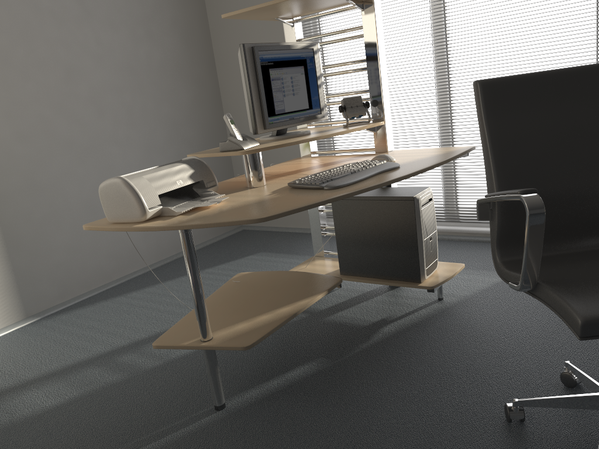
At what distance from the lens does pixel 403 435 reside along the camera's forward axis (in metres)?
1.63

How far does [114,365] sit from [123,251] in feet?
4.36

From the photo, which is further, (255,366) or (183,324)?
(255,366)

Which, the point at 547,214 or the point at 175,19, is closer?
the point at 547,214

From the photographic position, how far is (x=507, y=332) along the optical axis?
2.17 metres

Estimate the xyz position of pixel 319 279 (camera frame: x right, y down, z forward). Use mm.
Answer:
(89, 241, 2287)

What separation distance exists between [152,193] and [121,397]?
886 mm

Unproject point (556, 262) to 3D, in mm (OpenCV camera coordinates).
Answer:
(762, 114, 1538)

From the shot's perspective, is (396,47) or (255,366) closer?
(255,366)

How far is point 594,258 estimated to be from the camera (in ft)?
5.01

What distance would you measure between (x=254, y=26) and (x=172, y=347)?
111 inches

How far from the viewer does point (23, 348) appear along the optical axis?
2693 mm

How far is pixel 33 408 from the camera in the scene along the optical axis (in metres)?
2.09

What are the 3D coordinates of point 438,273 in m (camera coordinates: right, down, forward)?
(0.68, 0.24, 2.54)

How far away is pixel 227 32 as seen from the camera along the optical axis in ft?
13.3

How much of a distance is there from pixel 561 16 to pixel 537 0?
159mm

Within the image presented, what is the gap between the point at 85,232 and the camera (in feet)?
10.9

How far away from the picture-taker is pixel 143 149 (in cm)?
366

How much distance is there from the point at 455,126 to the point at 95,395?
2.65 metres

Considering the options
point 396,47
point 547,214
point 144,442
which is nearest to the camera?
point 547,214

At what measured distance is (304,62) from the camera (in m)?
2.42

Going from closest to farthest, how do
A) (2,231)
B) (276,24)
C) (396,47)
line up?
(2,231) → (396,47) → (276,24)

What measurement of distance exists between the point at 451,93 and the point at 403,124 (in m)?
0.45
